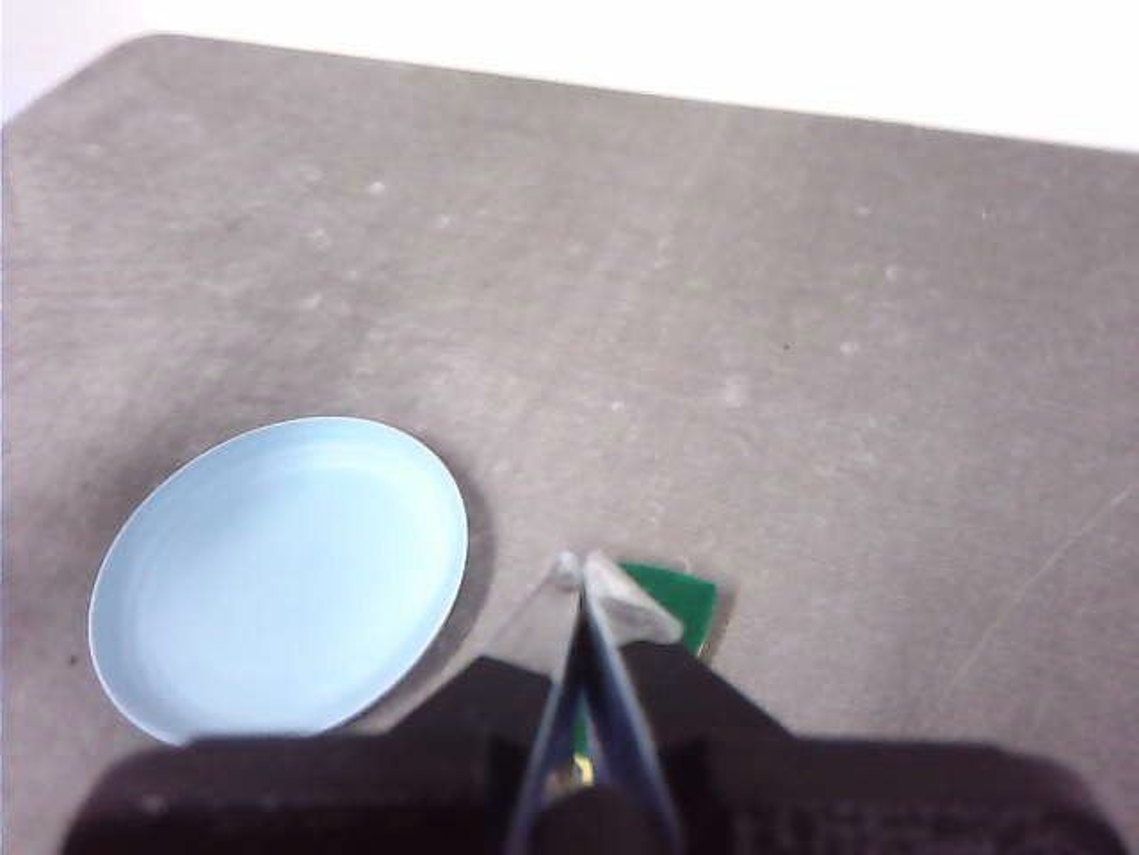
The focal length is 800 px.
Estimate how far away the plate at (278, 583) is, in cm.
42.6
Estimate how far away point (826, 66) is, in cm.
69.0
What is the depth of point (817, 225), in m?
0.621
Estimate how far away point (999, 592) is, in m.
0.418
